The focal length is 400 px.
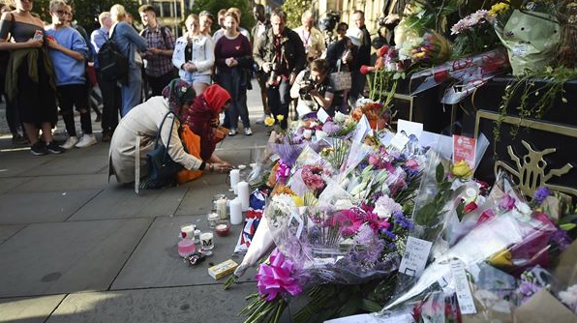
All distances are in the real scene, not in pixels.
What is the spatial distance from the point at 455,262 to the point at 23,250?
305 cm

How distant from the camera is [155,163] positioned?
4051 mm

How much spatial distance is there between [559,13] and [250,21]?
1991 inches

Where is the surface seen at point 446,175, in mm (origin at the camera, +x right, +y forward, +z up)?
(706, 1769, -63)

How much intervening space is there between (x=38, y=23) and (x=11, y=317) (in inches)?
195

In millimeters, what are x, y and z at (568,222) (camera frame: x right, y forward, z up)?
(899, 1272, -197)

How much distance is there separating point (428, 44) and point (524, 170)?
1343 mm

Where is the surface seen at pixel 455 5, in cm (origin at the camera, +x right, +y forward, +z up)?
(126, 299, 118)

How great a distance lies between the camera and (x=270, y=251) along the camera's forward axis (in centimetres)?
207

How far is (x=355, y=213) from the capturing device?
1.75 metres

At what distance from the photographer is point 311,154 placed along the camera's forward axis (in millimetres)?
2598

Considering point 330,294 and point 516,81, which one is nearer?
point 330,294

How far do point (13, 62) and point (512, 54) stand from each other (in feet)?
19.8

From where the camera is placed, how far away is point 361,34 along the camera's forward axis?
6.74 meters

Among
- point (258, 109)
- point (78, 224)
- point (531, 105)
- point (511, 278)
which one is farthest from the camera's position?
point (258, 109)

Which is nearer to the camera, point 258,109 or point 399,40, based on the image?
point 399,40

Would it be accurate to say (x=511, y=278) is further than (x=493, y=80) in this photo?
No

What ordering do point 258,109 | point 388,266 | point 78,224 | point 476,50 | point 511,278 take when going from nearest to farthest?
1. point 511,278
2. point 388,266
3. point 476,50
4. point 78,224
5. point 258,109

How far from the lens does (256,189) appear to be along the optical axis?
150 inches

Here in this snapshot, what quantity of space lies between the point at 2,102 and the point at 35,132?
502 centimetres

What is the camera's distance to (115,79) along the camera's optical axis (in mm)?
6288

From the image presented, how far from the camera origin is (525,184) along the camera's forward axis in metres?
2.10

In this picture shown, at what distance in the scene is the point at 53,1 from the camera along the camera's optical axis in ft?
19.2
